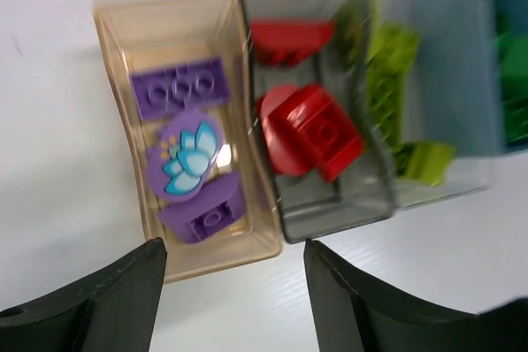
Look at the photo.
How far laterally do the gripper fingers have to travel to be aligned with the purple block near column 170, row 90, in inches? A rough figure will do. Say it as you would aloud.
left by two inches

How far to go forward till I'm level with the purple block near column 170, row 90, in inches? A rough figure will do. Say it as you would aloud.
five inches

